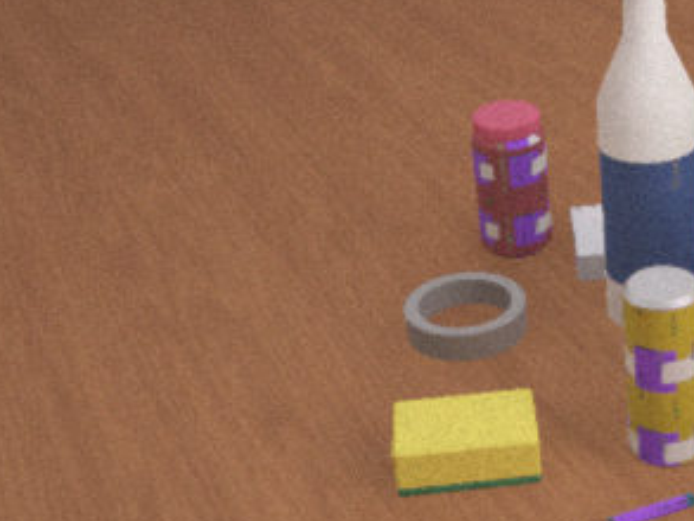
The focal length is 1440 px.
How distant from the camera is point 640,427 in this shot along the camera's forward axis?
3.159ft

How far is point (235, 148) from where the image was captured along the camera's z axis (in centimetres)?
154.4

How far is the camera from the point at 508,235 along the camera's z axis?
4.070ft

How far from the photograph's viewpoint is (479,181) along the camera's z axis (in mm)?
1234

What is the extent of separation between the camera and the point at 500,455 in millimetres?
968

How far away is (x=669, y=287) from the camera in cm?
92.2

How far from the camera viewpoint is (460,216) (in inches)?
52.74

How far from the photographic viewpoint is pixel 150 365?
118.4 centimetres

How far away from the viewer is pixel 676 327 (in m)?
0.914
